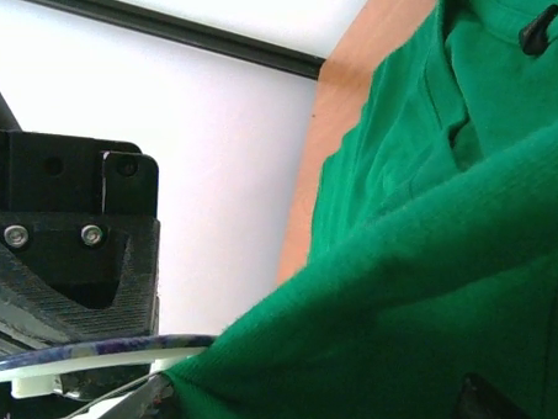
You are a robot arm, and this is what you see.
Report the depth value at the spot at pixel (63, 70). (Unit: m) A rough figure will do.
It's about 0.74 m away.

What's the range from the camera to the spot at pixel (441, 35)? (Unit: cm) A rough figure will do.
Estimated at 21 cm.

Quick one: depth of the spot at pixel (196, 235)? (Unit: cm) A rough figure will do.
75 cm from the camera.

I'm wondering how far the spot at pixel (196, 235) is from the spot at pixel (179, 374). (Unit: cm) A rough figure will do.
Straight line: 67 cm.

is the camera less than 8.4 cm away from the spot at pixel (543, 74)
No.

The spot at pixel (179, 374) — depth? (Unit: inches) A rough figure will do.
It's about 3 in away.

